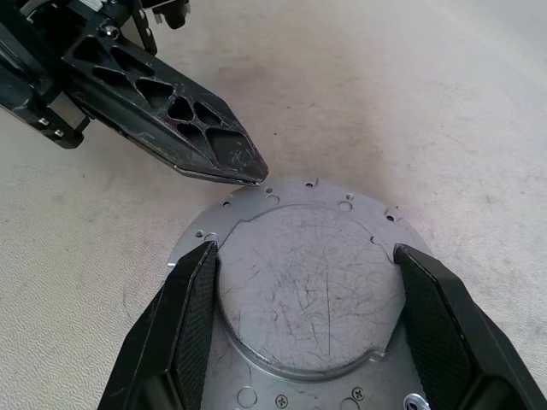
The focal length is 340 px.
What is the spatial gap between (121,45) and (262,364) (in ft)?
0.341

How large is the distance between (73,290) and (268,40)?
219mm

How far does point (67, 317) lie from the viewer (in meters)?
0.125

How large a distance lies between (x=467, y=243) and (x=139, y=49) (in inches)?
6.21

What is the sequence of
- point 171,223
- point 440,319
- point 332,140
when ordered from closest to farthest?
point 440,319 → point 171,223 → point 332,140

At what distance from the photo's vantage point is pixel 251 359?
8.8cm

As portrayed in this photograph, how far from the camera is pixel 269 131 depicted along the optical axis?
19.7cm

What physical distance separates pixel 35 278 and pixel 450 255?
17.7 centimetres

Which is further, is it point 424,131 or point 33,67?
point 424,131

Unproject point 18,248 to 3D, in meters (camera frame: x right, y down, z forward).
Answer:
(-0.108, 0.019, 0.142)

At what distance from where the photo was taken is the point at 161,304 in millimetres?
75

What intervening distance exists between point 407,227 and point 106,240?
0.123 meters

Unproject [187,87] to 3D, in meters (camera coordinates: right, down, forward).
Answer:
(-0.026, -0.037, 0.107)

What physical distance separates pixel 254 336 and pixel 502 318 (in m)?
0.108

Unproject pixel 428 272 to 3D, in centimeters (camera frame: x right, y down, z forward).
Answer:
(4.0, 1.7, 8.5)

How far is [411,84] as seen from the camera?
0.238 meters

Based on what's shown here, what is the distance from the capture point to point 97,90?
0.100m

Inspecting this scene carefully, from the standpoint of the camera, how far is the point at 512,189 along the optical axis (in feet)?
0.593

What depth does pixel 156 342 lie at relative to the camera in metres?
0.066

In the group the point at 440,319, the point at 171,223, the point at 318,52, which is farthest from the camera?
the point at 318,52

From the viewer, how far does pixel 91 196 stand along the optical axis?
0.160 meters

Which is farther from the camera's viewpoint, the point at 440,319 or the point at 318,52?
the point at 318,52
